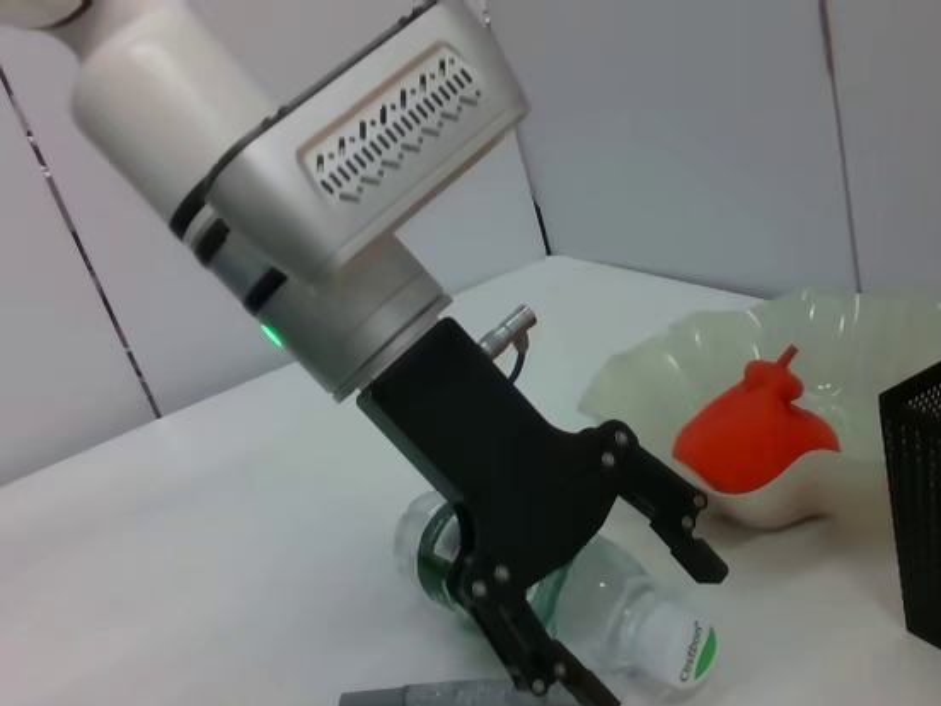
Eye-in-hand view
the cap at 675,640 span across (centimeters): 3.1
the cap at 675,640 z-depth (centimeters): 39.5
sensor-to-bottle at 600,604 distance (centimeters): 42.3
